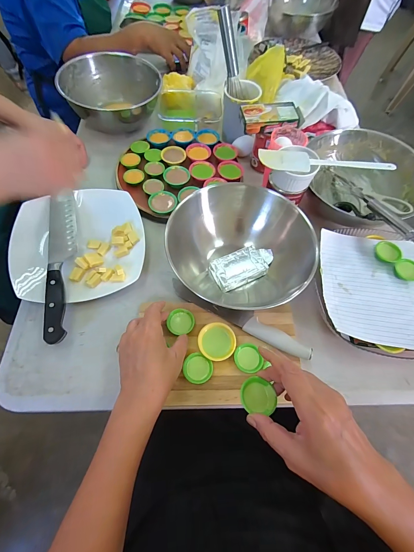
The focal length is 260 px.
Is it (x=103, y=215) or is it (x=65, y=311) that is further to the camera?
(x=103, y=215)

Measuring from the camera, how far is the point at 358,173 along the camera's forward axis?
1.977 feet

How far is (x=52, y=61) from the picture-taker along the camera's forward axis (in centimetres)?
81.3

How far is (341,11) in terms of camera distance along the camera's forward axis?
3.386 ft

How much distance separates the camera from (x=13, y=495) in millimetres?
882

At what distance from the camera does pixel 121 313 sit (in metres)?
0.451

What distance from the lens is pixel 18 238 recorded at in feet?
1.559

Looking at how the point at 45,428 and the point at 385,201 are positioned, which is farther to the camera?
the point at 45,428

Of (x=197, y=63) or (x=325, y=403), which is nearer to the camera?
(x=325, y=403)

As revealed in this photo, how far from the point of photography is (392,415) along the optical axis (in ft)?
3.427

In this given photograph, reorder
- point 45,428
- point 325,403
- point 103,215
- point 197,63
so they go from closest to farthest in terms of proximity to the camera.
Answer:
1. point 325,403
2. point 103,215
3. point 197,63
4. point 45,428

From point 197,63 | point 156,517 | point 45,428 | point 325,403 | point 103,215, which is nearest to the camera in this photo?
point 325,403

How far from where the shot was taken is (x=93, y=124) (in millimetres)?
649

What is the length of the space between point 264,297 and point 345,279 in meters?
0.145

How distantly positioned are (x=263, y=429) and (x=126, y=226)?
0.400m

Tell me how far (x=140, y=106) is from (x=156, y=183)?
0.750 ft

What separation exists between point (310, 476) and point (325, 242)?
1.169 ft

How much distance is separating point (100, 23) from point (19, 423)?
1472mm

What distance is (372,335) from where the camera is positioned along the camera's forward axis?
15.54 inches

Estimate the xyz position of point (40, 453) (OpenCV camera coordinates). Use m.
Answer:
(-0.601, 0.641, 0.943)

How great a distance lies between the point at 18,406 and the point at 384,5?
1652mm

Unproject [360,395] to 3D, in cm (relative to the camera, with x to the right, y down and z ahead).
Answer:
(23.8, 18.6, 40.7)

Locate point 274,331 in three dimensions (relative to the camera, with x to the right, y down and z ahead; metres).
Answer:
(0.107, 0.087, 0.414)
